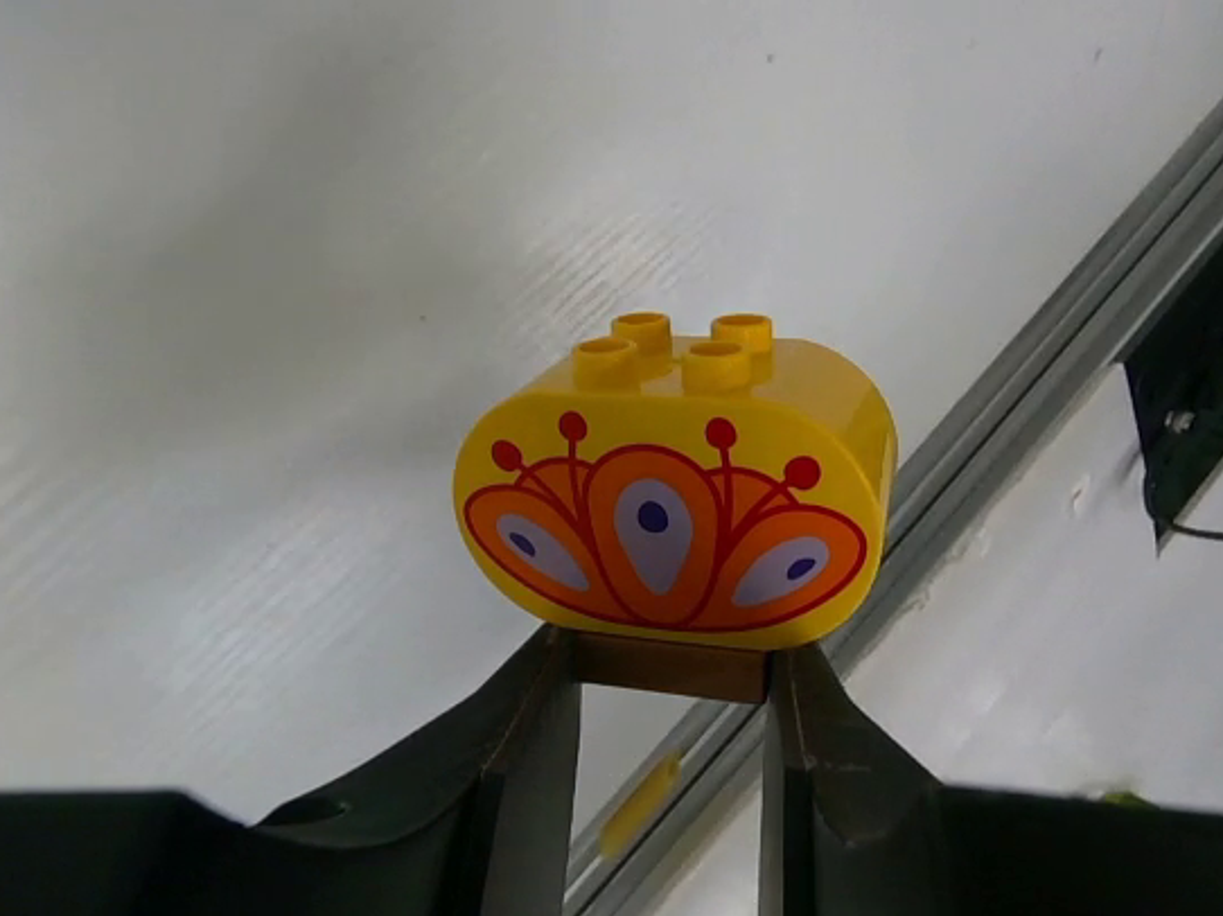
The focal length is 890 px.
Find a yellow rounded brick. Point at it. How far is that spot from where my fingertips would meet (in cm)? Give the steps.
Where the fingertips would meet: pixel (654, 648), depth: about 14.9 cm
Yellow rounded brick: pixel (687, 490), depth: about 11.4 cm
Ahead = object depth - fingertip depth = 11.4 - 14.9 = -3.5 cm
Right of the fingertips: about 0.6 cm
Down from the fingertips: about -2.4 cm
Total distance = sqrt(ahead^2 + right^2 + down^2) = sqrt((-3.5)^2 + 0.6^2 + (-2.4)^2) = 4.3 cm
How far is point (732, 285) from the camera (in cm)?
24.4
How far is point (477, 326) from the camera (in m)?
0.207
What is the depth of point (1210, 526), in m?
0.459
